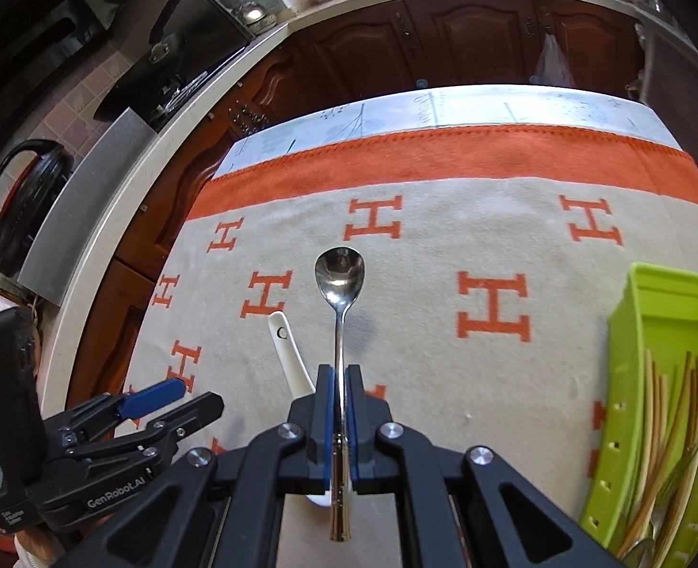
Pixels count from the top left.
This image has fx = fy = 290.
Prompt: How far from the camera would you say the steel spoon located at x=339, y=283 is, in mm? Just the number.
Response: 149

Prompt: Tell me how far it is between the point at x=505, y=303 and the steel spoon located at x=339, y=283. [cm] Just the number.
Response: 10.0

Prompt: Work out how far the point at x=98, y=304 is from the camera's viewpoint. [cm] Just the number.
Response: 30.8

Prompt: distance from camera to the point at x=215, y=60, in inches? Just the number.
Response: 24.4

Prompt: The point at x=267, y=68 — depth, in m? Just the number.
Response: 0.580

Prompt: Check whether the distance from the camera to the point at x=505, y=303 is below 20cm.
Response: yes

